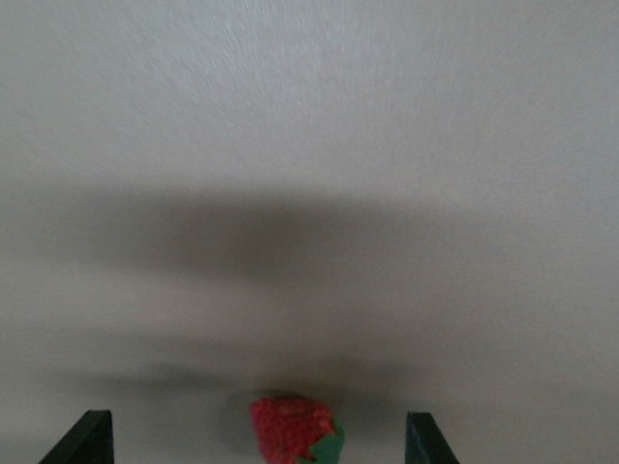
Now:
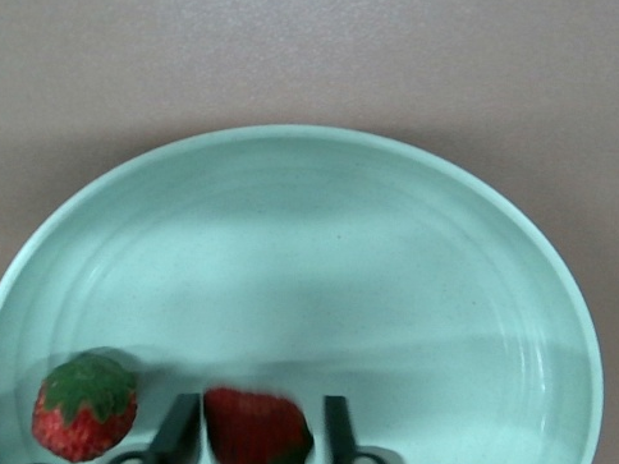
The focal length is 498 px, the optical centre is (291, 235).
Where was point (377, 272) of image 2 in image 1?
out of view
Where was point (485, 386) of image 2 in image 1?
out of view
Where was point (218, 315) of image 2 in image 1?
out of view
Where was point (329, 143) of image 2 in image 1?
out of view
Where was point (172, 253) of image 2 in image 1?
out of view
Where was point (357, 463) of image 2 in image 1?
on the gripper
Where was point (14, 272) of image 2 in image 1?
out of view
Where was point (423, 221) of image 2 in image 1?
out of view
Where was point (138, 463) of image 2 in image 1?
on the gripper
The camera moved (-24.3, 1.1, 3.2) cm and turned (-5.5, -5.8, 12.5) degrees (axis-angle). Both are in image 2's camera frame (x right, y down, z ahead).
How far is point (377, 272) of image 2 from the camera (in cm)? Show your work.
Match in image 1: out of view, so can't triangulate
Estimated depth ~ 16.5 cm
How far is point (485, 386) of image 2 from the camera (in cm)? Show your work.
Match in image 1: out of view, so can't triangulate
Estimated depth ~ 17.6 cm
